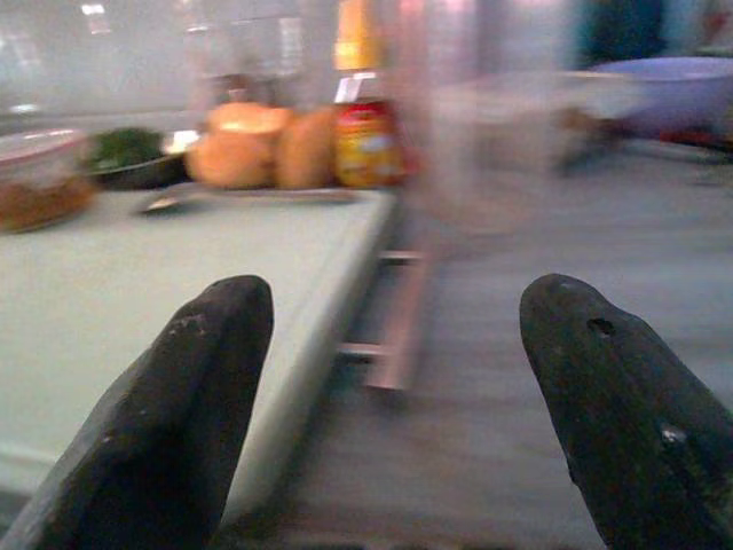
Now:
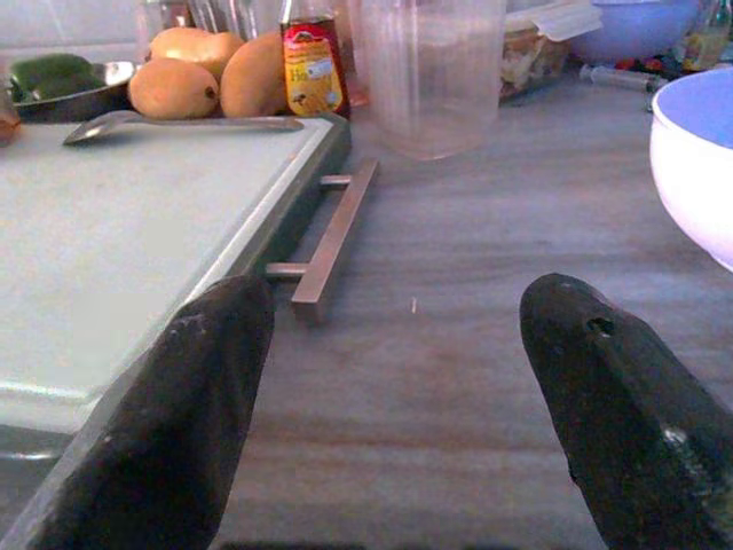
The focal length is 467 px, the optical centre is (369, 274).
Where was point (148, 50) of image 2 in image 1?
[207, 122]
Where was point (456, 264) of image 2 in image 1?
hidden
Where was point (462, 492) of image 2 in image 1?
out of view
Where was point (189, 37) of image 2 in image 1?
[247, 111]
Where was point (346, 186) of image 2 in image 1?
[405, 260]
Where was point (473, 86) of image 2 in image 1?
[526, 163]
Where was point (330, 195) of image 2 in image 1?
[390, 270]
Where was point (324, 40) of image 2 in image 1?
[378, 118]
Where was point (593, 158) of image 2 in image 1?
[650, 234]
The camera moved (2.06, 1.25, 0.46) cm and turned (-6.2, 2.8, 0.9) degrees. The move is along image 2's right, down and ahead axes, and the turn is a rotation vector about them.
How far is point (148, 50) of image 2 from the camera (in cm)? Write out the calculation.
Same point in image 1: (207, 122)
Lens distortion: small
Corrected for the turn = (207, 122) rotated by (6.2, -2.8, -0.9) degrees = (170, 63)
Shift in x = 170 − 148 = 22 px
Pixels from centre = 170 − 369 = -199 px
Depth = (focal length × move right − pixels from centre × move ahead) / shift = (467 × 2.06 − (-199) × 0.46) / 22 = (962.02 − (-91.54)) / 22 = 1053.56 / 22 = 47.9 cm
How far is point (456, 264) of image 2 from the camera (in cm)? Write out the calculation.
Same point in image 1: hidden, so can't triangulate
Depth by eye ≈ 21.1 cm
